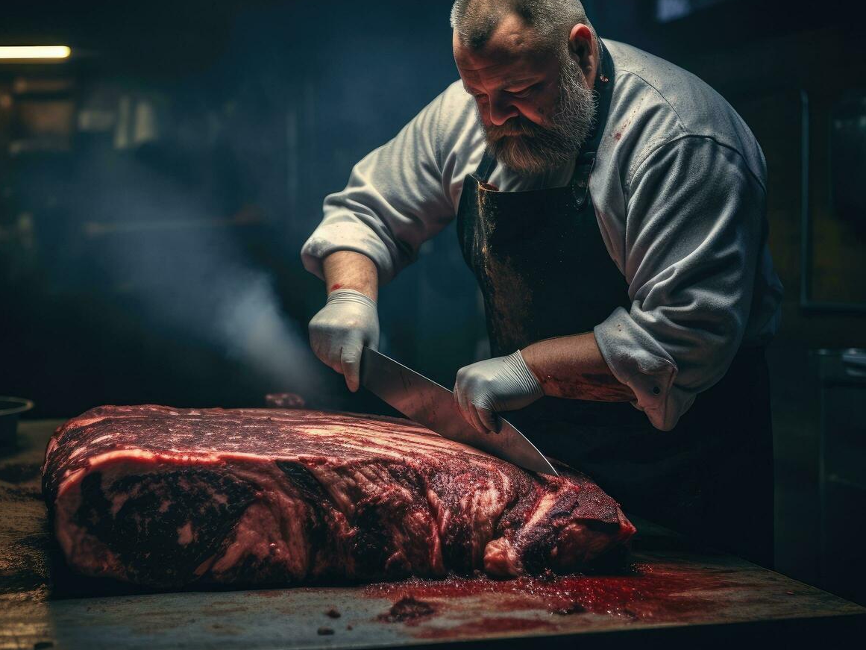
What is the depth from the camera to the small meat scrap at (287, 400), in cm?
310.2
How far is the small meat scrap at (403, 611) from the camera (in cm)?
181.7
